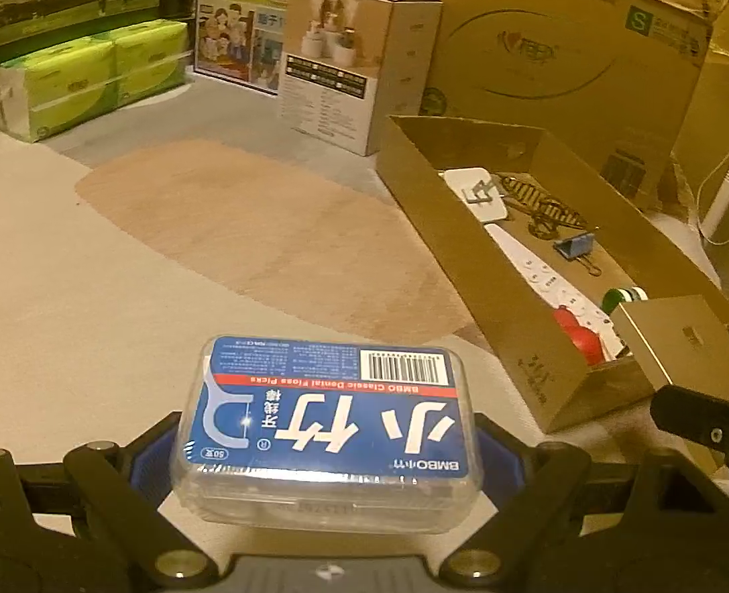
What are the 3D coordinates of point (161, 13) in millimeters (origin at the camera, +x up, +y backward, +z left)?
(434, -631, 303)

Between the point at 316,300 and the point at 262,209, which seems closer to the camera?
the point at 316,300

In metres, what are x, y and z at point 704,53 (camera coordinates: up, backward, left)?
(0.268, -0.413, -0.384)

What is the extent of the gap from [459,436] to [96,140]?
1.736ft

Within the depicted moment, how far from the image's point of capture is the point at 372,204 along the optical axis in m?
0.468

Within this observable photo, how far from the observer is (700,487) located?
7.3cm

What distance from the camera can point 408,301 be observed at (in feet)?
1.223

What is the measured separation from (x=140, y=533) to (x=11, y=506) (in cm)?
2.4

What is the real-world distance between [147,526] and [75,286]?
1.026 ft

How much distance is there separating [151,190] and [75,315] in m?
0.169

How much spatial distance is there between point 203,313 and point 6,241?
19.9 cm

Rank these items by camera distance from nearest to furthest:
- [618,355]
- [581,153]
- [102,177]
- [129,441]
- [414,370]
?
[414,370], [129,441], [618,355], [102,177], [581,153]

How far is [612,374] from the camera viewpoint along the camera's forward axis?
0.895 feet

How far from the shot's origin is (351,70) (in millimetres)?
494

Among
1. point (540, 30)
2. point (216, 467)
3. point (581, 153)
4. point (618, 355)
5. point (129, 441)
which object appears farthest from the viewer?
point (581, 153)

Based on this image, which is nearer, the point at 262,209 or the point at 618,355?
the point at 618,355

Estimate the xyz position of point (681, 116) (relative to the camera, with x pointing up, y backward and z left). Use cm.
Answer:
(20.5, -46.5, -36.8)

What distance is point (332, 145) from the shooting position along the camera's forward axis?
0.555 metres

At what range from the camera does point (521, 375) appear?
0.320 metres

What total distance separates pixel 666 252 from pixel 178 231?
43.9 cm

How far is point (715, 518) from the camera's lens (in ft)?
0.201

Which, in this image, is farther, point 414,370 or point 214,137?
point 214,137

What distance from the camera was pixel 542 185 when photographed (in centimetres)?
57.0
